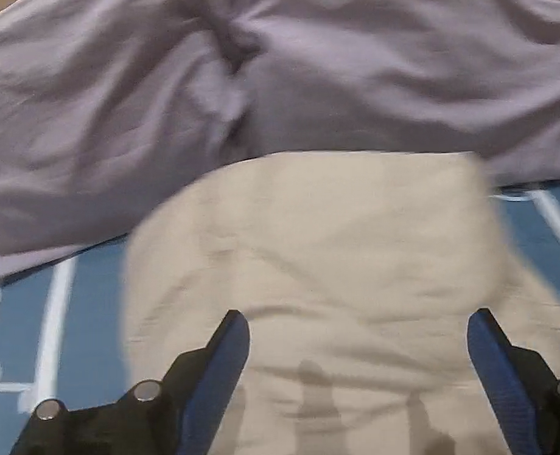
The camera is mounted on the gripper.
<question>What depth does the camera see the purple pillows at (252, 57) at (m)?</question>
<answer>0.38 metres</answer>
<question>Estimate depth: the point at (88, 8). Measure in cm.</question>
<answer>29 centimetres</answer>
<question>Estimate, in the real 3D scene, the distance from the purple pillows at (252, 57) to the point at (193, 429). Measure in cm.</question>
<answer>38 centimetres</answer>
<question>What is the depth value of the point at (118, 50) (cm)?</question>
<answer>32 centimetres</answer>
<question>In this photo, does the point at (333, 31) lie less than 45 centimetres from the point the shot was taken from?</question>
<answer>yes</answer>
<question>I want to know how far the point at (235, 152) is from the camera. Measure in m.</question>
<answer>0.43 metres</answer>
